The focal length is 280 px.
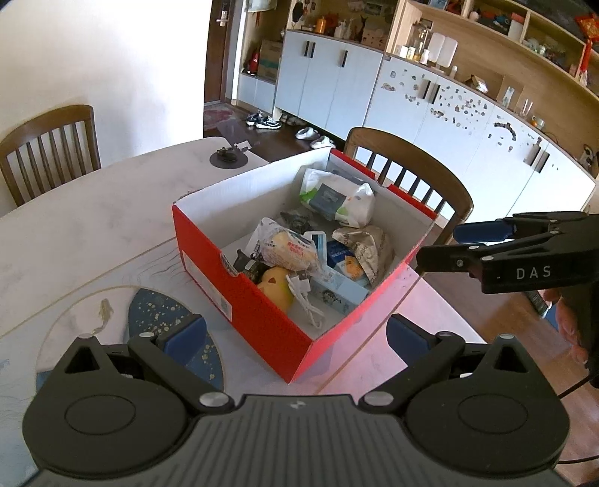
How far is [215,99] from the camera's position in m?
2.83

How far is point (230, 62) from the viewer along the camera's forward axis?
253.3 centimetres

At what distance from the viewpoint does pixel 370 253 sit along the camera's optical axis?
1.262ft

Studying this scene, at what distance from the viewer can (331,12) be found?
1849mm

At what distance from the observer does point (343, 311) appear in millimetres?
344

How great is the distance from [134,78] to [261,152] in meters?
1.37

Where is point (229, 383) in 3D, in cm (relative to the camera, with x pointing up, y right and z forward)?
(-14.1, -7.1, 26.6)

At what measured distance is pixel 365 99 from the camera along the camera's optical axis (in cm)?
182.1

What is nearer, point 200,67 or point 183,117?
point 200,67

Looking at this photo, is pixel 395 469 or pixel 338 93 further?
pixel 338 93

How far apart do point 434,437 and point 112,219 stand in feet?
1.61

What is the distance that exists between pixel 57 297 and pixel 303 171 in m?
0.42

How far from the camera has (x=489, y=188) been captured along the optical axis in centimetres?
147.3

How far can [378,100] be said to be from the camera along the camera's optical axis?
175.5 cm

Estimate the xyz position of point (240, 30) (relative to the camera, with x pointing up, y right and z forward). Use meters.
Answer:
(2.278, -0.589, 2.215)

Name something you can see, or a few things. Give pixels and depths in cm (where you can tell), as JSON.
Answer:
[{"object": "yellow toy", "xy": [277, 287], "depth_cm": 30.2}, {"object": "crumpled paper wrapper", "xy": [369, 244], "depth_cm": 38.7}, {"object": "red cardboard box", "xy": [262, 300], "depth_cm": 22.5}, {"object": "white cable", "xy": [302, 296]}, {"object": "wrapped bread bag", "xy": [288, 251], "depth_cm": 31.9}]

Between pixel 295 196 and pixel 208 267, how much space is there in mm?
220

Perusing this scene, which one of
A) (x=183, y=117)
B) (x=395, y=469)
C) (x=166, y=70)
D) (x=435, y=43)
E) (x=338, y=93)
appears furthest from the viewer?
(x=338, y=93)
